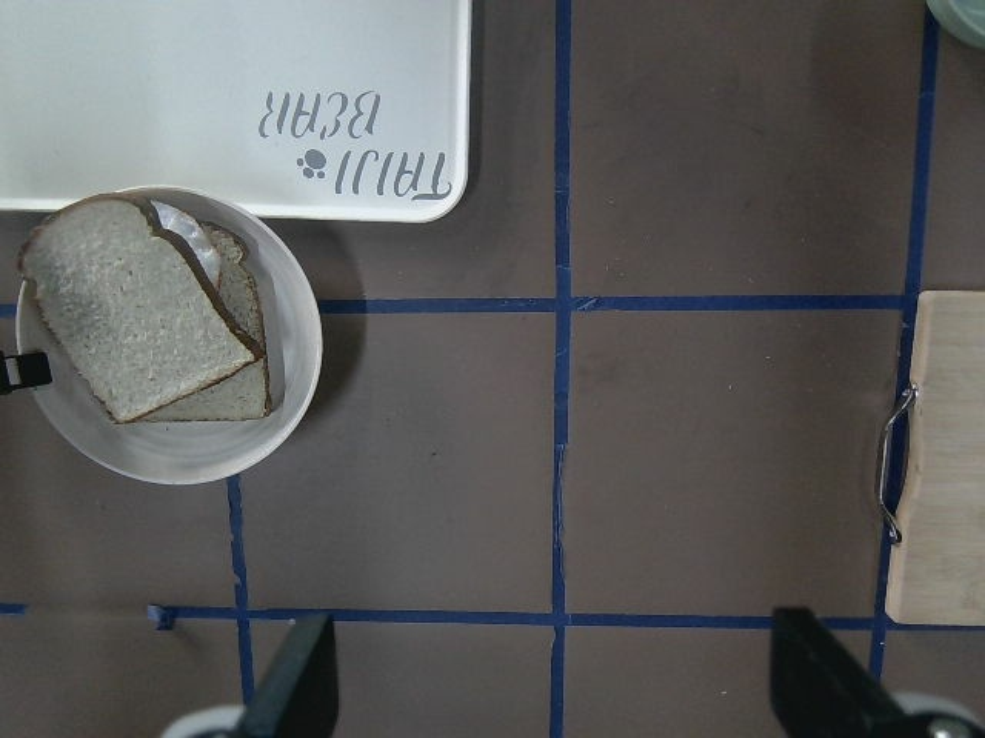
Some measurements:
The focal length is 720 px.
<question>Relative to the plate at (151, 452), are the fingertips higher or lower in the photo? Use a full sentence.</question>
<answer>In the photo, the fingertips appear lower than the plate at (151, 452).</answer>
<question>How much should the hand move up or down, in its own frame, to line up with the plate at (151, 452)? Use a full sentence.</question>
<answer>The up/down move of the end effector in its own frame that lines it up with the plate at (151, 452) is 4.1 cm down.</answer>
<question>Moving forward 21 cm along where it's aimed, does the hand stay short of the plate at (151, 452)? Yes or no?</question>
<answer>Yes</answer>
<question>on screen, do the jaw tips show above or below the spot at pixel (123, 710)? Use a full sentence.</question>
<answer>In the image, the jaw tips are above the spot at pixel (123, 710).</answer>
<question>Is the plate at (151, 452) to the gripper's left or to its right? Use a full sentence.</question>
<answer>For alignment with the plate at (151, 452), the direction of travel is left.</answer>
